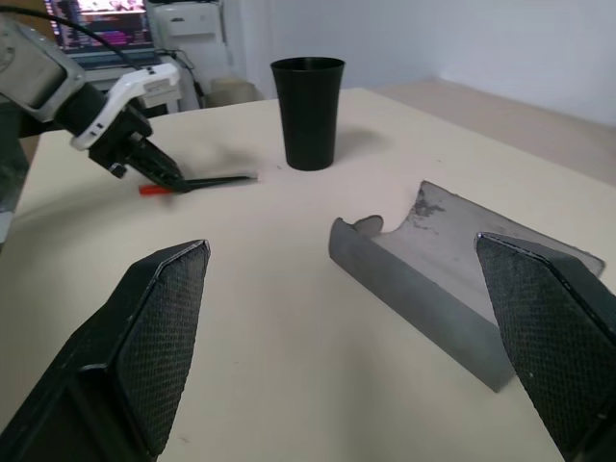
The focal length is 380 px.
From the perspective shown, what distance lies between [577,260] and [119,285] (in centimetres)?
8.7

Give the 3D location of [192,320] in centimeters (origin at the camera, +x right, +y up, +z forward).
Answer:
(-2.6, -2.1, 8.7)

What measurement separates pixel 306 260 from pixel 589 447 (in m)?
0.25

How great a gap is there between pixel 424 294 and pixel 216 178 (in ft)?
0.89

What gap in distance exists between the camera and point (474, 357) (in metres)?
0.22

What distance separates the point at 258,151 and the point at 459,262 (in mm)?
300

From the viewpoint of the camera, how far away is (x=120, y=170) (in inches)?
14.45

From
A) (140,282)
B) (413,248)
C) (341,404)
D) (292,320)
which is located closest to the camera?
(140,282)

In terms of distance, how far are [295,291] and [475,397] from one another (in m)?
0.13

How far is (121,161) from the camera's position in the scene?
0.36 meters

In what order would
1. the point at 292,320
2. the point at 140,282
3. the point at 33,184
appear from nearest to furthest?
the point at 140,282, the point at 292,320, the point at 33,184

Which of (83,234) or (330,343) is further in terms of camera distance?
(83,234)

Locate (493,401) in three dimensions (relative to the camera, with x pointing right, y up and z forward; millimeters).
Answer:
(100, -93, 202)

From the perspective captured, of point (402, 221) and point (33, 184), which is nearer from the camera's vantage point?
point (402, 221)

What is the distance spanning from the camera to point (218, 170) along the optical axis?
454 mm

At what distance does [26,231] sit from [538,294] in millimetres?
421

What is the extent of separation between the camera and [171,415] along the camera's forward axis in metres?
0.07

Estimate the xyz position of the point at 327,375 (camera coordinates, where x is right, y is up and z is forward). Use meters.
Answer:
(0.013, -0.085, 0.218)

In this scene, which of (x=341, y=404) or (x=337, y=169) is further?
(x=337, y=169)

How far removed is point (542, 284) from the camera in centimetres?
7.3

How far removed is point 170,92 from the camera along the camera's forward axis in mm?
361

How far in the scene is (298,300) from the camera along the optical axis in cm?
27.2

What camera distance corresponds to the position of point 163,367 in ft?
0.23
